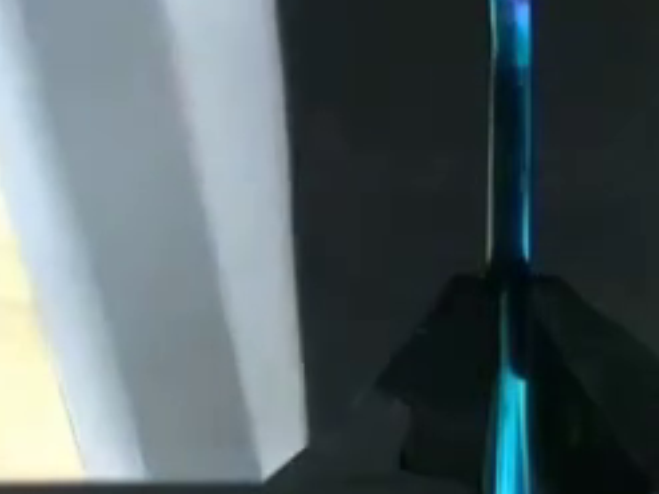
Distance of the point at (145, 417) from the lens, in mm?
172 mm
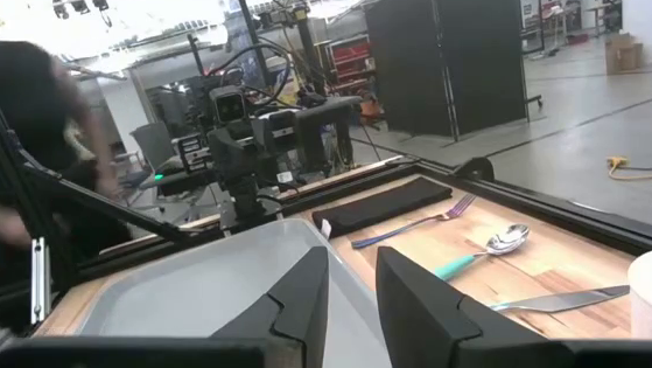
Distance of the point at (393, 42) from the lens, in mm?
4079 mm
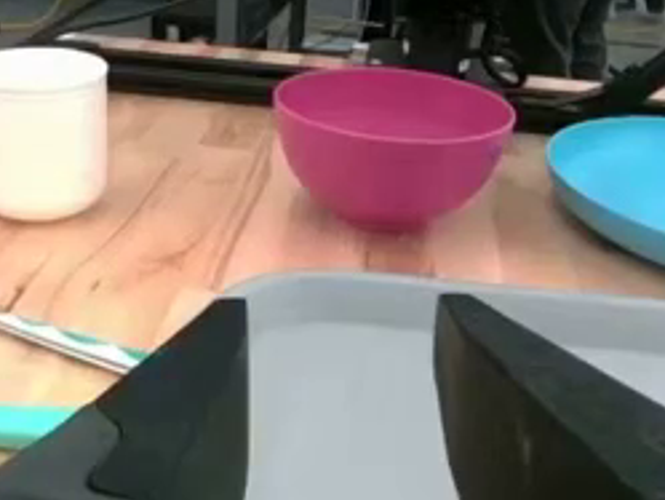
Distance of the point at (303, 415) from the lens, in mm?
372 mm
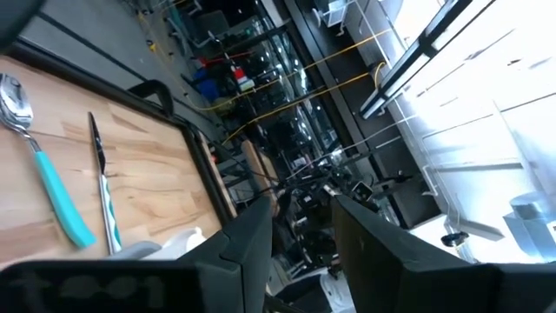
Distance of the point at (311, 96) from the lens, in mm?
3996 mm
